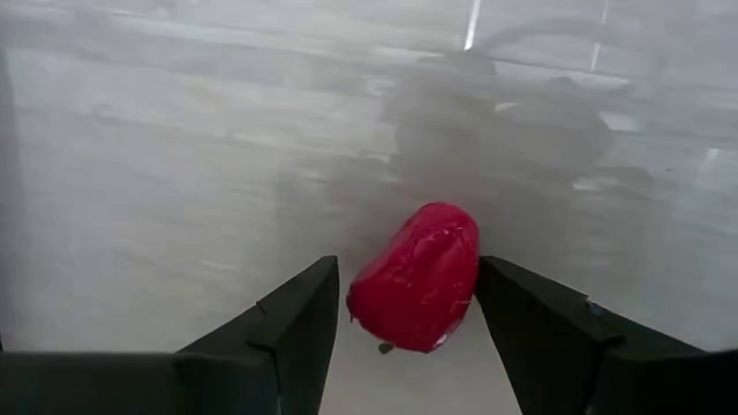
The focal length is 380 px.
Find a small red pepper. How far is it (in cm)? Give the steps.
Location: (418, 277)
Edges: (375, 337), (475, 223)
Apparent size = √((475 - 375)² + (337 - 223)²) = 152 px
Physical size ≈ 3.7 cm
Depth = focal length · physical size / apparent size = 380 · 3.7 / 152 = 9.2 cm
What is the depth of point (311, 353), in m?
0.079
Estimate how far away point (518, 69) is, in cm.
9.0
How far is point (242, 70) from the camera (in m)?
0.100
